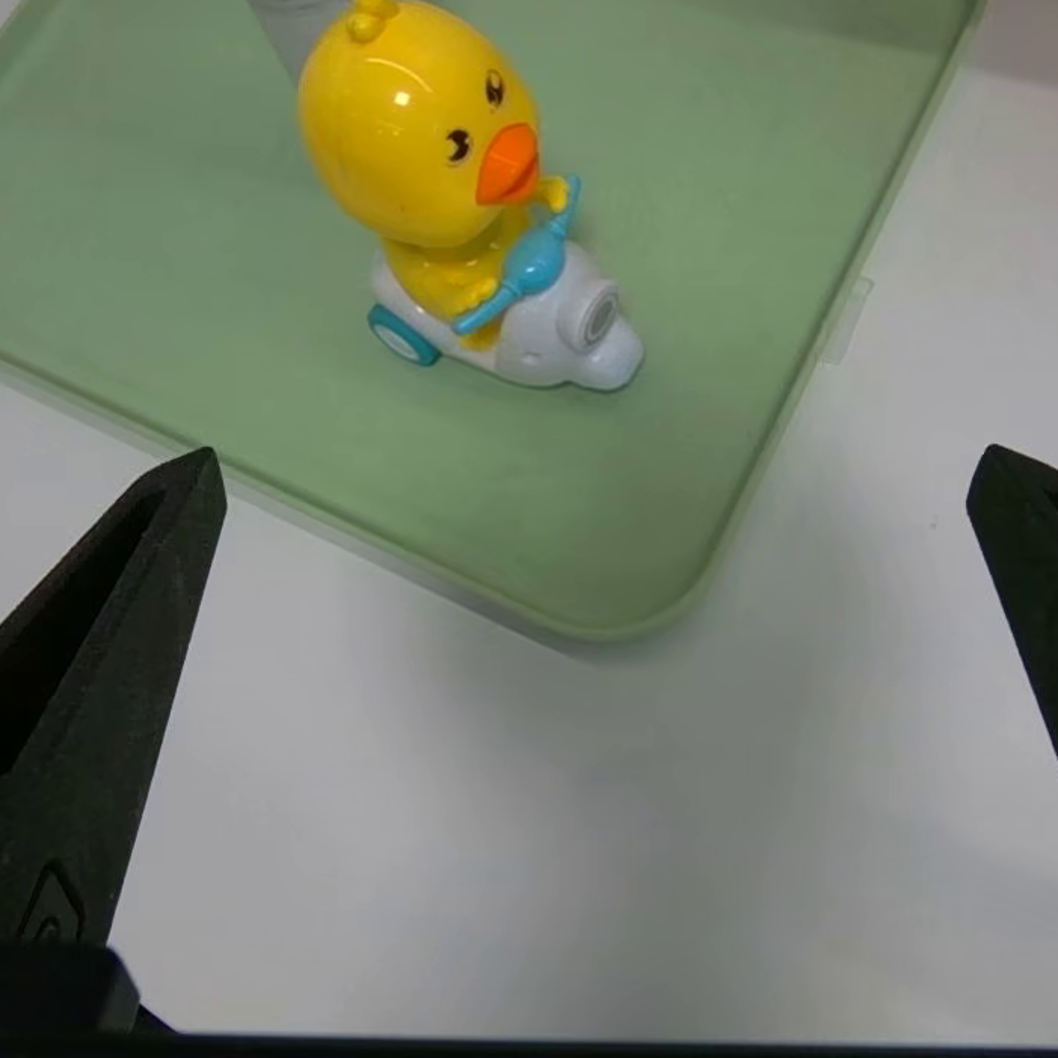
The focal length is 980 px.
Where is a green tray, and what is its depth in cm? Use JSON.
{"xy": [101, 233], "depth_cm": 37.9}
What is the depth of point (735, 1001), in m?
0.24
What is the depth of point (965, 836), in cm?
23.7
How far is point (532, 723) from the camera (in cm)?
27.3
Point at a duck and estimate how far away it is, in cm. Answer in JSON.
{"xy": [417, 101], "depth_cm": 21.6}
